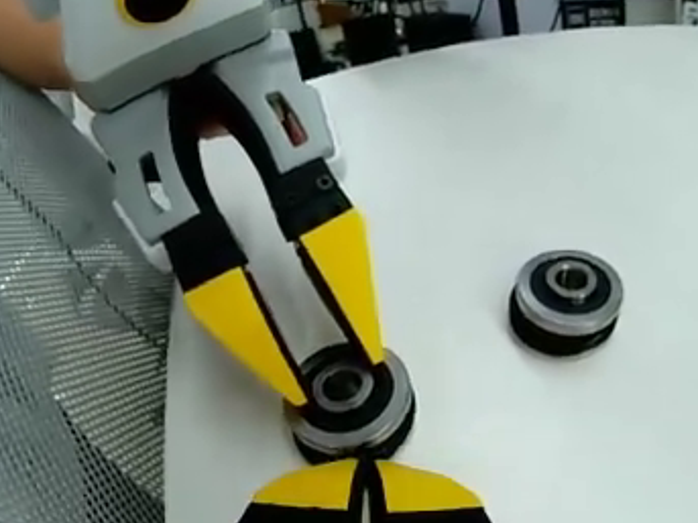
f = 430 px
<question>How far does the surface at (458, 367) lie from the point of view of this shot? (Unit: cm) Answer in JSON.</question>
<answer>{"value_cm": 15.1}</answer>
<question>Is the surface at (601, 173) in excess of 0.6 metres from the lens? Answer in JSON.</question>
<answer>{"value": false}</answer>
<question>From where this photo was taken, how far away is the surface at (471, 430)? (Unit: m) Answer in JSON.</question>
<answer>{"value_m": 0.130}</answer>
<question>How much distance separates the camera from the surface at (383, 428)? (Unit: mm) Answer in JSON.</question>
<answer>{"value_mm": 121}</answer>
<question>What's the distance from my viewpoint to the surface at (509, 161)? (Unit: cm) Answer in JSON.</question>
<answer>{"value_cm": 25.7}</answer>
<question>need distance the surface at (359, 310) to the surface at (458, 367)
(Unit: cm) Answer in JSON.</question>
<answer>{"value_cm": 4.8}</answer>
